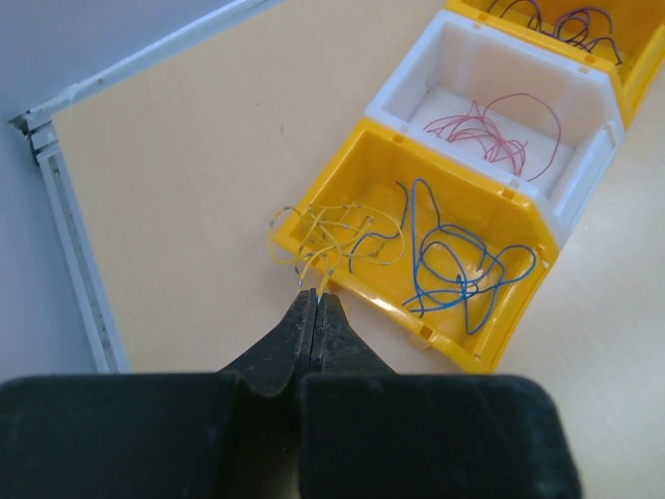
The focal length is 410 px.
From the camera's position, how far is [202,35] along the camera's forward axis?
0.464m

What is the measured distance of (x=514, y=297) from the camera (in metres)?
0.291

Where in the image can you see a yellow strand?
(343, 208)

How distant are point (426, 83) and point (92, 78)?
38.2cm

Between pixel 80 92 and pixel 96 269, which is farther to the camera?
pixel 80 92

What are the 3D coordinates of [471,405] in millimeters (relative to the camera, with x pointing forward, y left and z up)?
(32, -11, -12)

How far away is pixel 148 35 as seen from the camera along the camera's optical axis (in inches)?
18.15

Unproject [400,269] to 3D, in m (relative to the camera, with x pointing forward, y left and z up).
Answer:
(0.345, -0.055, -0.012)

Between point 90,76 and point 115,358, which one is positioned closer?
point 115,358

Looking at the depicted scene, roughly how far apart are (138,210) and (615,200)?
436mm

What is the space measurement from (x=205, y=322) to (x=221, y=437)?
33.5 cm

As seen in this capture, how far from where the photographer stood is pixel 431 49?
0.335 metres

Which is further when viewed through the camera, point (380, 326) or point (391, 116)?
point (380, 326)

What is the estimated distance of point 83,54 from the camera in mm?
446

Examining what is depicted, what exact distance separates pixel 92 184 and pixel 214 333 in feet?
0.683

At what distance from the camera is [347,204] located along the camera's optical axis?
13.83 inches

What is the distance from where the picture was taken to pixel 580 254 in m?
0.336

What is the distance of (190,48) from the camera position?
0.451m
